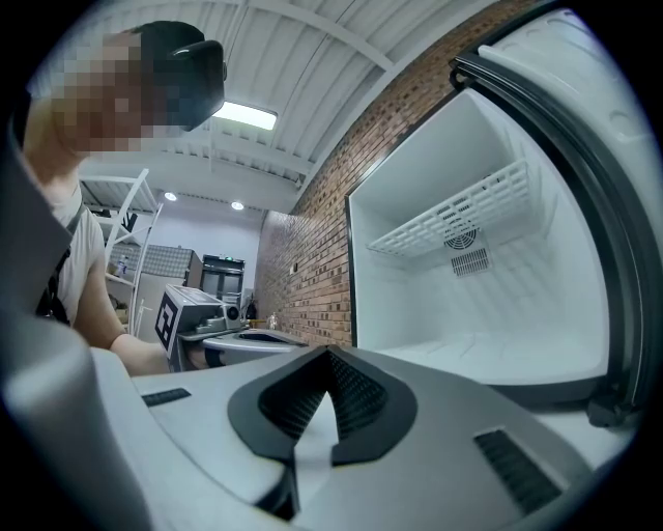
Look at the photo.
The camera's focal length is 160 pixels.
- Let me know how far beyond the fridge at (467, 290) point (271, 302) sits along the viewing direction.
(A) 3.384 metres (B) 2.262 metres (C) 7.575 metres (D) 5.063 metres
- (B) 2.262 metres
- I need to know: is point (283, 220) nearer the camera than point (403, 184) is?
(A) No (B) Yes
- (A) No
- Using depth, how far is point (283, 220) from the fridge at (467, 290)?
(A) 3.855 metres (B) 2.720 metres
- (B) 2.720 metres
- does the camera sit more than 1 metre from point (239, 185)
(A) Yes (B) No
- (A) Yes
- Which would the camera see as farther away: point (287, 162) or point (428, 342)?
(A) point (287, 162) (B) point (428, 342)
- (A) point (287, 162)
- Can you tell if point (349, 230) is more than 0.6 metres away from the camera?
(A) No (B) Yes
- (A) No
